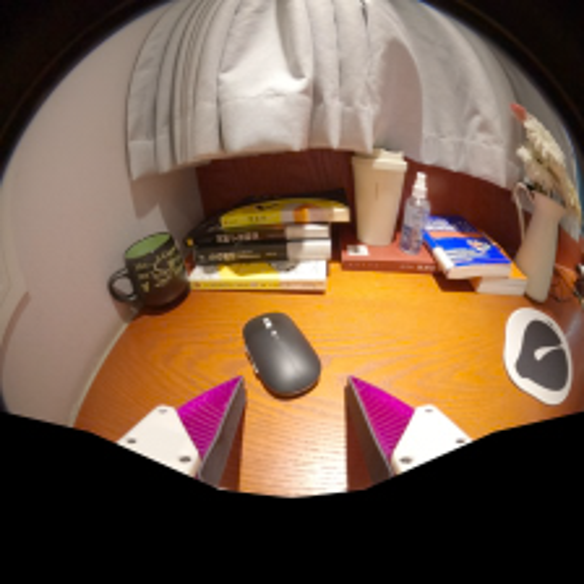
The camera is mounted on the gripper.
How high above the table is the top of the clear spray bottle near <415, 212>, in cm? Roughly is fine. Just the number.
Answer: 15
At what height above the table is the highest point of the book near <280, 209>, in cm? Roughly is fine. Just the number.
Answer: 10
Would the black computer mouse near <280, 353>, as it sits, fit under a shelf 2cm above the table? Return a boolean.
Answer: false
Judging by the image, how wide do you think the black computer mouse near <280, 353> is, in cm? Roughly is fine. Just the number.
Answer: 6
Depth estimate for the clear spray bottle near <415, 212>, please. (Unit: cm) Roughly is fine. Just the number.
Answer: 30
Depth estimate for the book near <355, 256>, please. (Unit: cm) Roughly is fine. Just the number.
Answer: 35
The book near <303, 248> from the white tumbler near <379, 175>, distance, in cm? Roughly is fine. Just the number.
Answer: 16
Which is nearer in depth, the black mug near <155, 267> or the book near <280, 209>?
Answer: black mug
